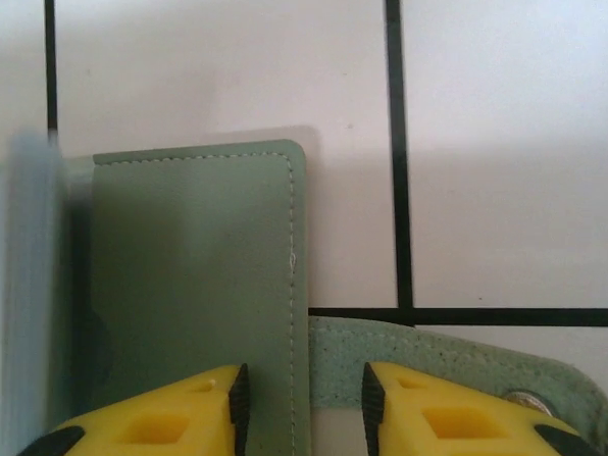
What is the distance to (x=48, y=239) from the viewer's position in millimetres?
111

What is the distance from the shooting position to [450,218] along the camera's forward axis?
0.302ft

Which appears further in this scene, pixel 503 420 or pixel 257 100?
pixel 257 100

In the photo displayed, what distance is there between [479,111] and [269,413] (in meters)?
0.09

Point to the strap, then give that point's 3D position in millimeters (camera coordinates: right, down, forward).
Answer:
(420, 345), at (26, 27, 91)

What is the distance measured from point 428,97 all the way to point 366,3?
0.091ft

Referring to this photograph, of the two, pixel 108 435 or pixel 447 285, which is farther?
pixel 447 285

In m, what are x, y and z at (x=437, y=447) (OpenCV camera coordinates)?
(0.019, 0.032, 0.057)

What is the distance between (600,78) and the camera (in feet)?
0.28

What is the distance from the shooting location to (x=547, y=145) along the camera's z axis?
88mm

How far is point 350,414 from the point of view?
3.77 inches

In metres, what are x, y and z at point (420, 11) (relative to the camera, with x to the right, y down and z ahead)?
(0.027, -0.050, 0.095)

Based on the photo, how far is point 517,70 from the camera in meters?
0.09

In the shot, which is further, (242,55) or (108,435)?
(242,55)

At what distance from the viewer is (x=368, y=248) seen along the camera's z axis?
96 millimetres

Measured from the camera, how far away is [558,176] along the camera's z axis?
8.7 centimetres

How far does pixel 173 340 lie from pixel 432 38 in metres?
0.10

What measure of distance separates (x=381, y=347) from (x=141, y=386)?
63 mm
